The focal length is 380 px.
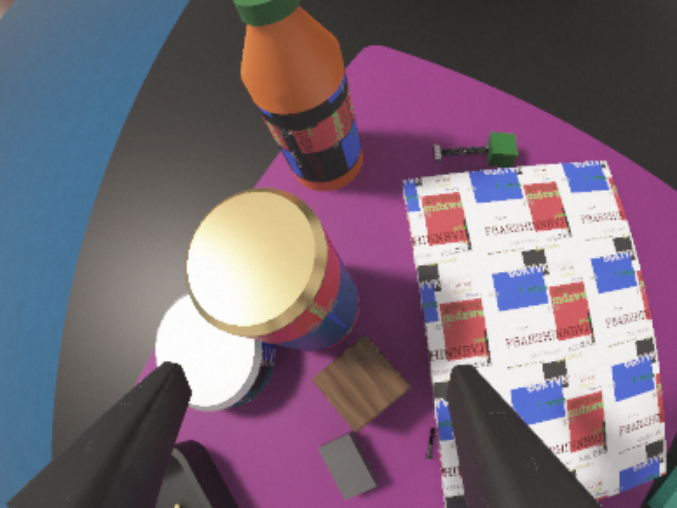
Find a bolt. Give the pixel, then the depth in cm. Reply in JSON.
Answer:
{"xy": [456, 152], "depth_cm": 27.7}

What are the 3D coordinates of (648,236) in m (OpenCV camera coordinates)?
(0.252, -0.017, 0.239)

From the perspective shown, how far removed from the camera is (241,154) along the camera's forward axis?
32.1cm

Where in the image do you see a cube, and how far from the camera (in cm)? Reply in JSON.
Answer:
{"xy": [362, 383], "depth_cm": 20.8}

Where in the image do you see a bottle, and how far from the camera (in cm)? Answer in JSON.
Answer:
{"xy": [299, 82], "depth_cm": 18.2}

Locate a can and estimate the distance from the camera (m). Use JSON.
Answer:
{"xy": [271, 273], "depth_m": 0.150}

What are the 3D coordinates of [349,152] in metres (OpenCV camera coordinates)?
(0.008, -0.071, 0.262)

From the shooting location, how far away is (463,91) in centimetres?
30.4

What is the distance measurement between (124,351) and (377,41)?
372mm

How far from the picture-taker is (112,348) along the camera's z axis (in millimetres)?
288

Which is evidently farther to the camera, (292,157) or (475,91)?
(475,91)

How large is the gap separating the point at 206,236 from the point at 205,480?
0.583ft

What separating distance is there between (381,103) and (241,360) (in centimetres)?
23.5

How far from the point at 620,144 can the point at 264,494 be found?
0.41m

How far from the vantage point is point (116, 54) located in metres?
1.51

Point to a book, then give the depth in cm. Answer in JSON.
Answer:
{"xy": [541, 316], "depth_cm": 22.4}

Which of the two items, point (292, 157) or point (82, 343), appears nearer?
point (292, 157)

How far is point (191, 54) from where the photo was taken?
38.2 centimetres

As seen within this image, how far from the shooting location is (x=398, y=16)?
0.35 metres

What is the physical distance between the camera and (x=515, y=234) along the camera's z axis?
0.799 ft

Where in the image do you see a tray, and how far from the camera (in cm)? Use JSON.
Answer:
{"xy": [182, 493], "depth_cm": 23.9}

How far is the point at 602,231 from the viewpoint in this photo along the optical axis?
23.2 centimetres
